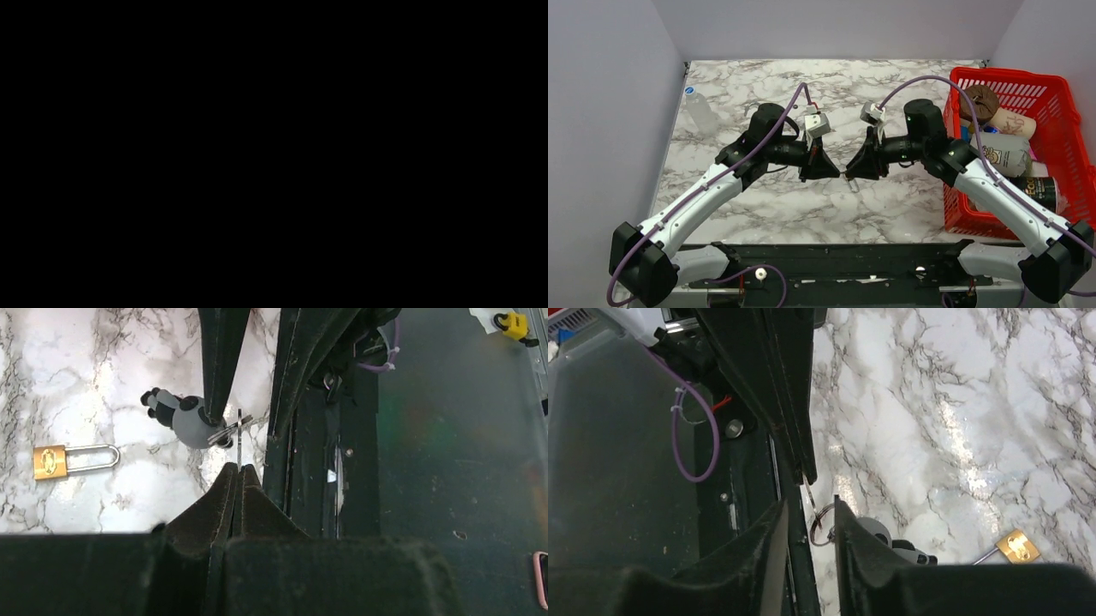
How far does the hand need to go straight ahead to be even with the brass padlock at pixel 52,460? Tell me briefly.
About 104mm along the axis.

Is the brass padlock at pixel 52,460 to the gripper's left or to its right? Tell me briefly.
From what I can see, left.

